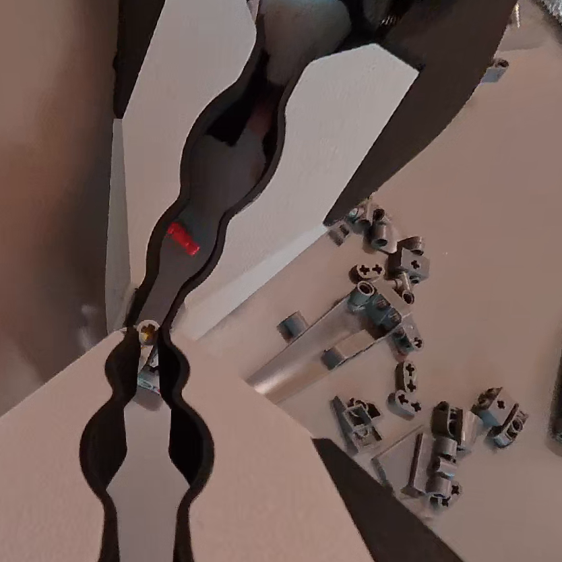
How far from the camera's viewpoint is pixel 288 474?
0.280 ft

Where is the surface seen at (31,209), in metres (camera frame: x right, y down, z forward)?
(-0.089, -0.025, 0.187)

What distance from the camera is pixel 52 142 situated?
202 millimetres

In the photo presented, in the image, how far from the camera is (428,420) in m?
0.250

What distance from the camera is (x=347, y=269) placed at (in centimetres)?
25.8

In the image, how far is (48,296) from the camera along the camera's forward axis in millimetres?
178

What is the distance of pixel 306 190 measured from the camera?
0.508ft

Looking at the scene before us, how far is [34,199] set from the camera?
7.43 inches

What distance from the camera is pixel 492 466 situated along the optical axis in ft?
0.857

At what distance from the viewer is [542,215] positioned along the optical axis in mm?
350

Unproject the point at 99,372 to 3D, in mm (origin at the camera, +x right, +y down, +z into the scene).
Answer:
(-37, 18, 104)
